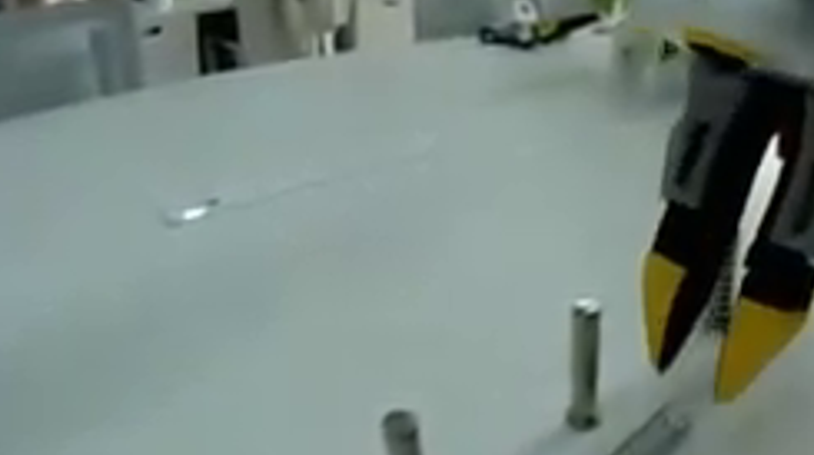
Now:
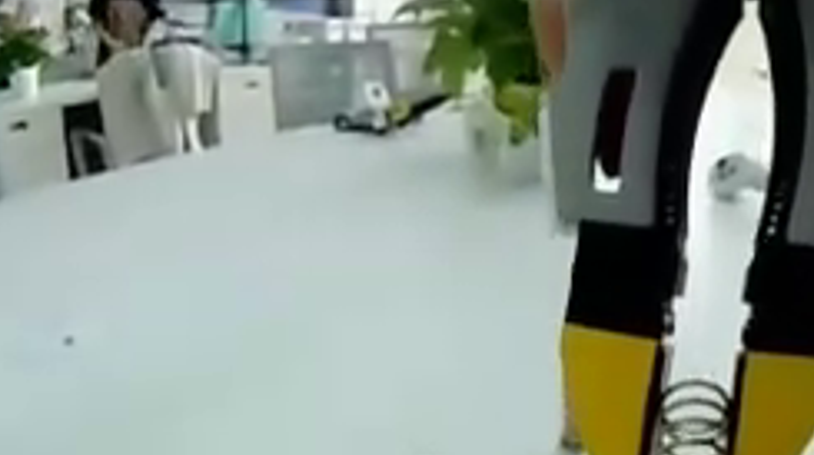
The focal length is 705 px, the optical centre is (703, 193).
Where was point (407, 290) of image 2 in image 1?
[555, 181]
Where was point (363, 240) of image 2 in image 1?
[512, 136]
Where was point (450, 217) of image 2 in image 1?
[597, 123]
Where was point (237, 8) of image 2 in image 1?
out of view
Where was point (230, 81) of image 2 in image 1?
out of view
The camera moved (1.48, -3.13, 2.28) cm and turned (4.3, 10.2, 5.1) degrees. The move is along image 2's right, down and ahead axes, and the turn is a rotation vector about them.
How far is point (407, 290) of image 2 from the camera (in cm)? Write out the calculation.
In image 1: (555, 181)
Lens distortion: too large to triangulate
Depth by eye ≈ 54.5 cm
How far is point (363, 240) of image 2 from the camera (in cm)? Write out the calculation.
In image 1: (512, 136)
Lens distortion: too large to triangulate
Depth by eye ≈ 65.0 cm
